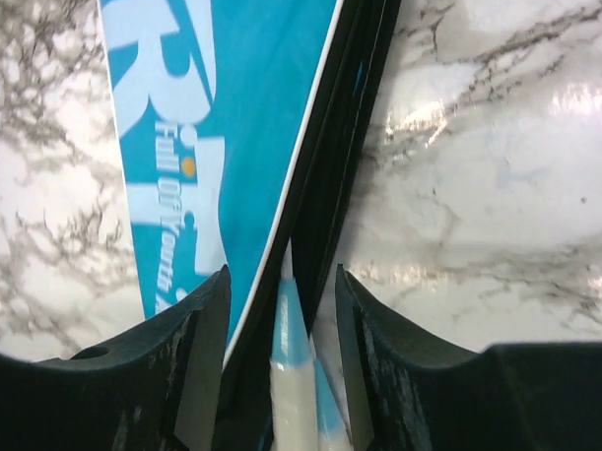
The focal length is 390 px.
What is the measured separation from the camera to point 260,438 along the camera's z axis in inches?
9.82

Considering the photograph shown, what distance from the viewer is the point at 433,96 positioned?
0.632 ft

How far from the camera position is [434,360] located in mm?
67

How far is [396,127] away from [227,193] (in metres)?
0.10

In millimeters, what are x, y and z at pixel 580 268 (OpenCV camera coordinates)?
(128, 20, 176)

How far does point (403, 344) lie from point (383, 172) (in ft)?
0.47

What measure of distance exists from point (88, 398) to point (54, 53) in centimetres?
37.4

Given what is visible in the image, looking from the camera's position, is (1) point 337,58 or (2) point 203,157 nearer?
(1) point 337,58

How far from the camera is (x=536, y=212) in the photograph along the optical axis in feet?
0.59

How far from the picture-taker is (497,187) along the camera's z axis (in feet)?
0.61

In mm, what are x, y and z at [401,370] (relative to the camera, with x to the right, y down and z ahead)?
(15, 22, 58)

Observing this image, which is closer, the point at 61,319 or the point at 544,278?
the point at 544,278

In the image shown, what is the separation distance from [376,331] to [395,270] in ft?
0.45

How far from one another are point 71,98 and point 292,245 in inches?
10.11

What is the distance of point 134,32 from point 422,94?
179 mm

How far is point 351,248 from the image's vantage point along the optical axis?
229mm

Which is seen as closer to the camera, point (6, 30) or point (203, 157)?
point (203, 157)

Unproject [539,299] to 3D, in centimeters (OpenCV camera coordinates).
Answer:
(11.6, 3.6, 18.6)

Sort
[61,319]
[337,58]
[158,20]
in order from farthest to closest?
[61,319] → [158,20] → [337,58]

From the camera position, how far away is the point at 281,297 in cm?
21.4

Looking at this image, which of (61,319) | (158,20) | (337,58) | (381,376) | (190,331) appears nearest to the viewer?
(381,376)

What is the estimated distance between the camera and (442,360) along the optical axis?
67 mm

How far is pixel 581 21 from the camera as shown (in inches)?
6.32
